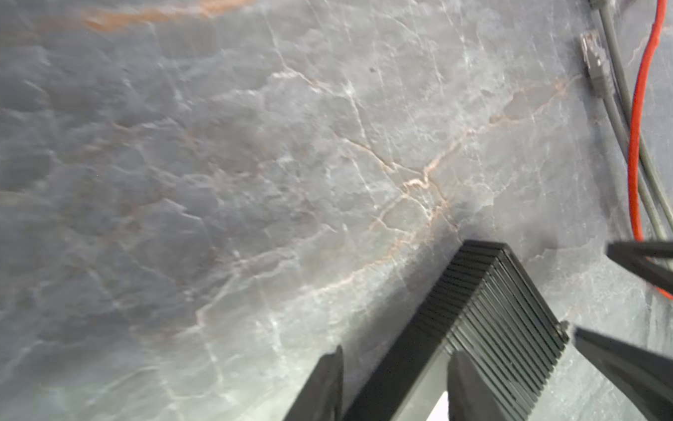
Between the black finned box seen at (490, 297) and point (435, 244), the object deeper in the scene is point (435, 244).
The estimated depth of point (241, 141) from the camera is 5.1 inches.
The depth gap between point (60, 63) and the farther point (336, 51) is 1.1 inches.
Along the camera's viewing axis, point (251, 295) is 5.2 inches out.
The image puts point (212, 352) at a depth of 5.1 inches.
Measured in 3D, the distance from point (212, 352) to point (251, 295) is 0.8 inches.
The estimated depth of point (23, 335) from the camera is 4.4 inches.
